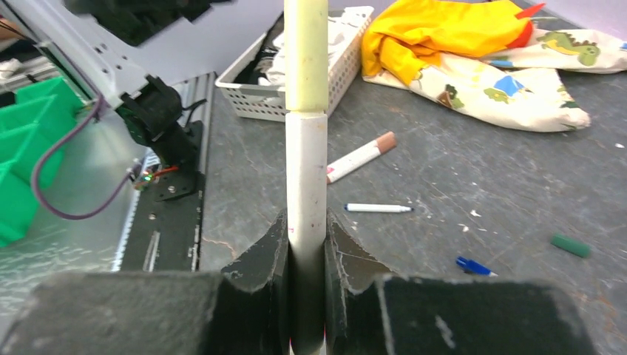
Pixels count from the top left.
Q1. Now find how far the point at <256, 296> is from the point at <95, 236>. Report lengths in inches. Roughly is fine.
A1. ~22 inches.

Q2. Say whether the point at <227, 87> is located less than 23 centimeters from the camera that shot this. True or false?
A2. False.

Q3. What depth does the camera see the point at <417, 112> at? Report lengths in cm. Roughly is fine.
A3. ~52 centimeters.

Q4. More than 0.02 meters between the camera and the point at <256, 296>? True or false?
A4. True.

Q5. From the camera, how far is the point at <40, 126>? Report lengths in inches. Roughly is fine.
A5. ~25 inches.

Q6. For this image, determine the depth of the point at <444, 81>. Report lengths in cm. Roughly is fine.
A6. ~48 centimeters.

